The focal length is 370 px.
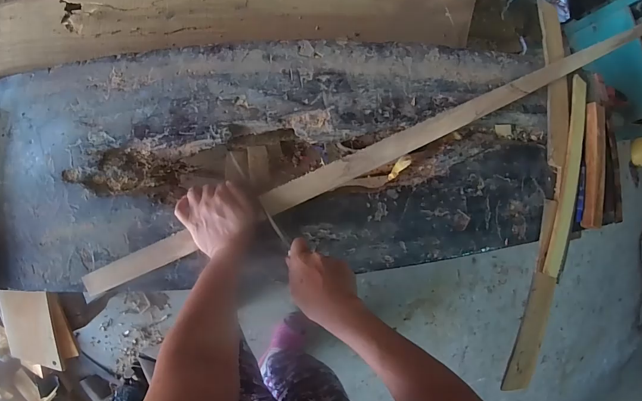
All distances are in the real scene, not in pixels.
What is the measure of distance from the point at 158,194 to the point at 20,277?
0.303 m

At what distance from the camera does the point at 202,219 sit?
0.498m

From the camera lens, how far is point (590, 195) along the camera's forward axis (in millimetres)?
656

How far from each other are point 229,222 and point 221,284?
0.417ft

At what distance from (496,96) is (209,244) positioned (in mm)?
568

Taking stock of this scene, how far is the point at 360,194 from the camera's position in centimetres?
58.6

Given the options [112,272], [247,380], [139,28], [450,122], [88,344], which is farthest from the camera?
[88,344]

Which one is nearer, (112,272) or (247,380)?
(112,272)

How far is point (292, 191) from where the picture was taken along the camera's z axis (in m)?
0.549

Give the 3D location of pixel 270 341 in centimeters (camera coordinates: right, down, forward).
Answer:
(-17.1, 50.0, 122.1)

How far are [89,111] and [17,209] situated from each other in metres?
0.217

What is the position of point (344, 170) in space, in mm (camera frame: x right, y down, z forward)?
(37, -46, 566)

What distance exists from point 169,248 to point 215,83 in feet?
0.878

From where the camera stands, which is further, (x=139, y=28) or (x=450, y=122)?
(x=139, y=28)

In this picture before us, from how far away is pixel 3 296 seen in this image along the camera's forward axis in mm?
691

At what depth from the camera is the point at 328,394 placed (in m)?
0.721

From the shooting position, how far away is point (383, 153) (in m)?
0.577

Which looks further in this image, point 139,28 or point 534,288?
point 139,28

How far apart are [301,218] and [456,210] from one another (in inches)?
10.87

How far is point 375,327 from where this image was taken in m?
0.384

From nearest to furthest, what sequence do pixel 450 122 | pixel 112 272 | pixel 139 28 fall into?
pixel 112 272 < pixel 450 122 < pixel 139 28

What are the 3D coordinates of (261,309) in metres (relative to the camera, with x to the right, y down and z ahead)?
(-0.226, 0.426, 1.381)

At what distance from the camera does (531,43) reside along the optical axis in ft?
4.594
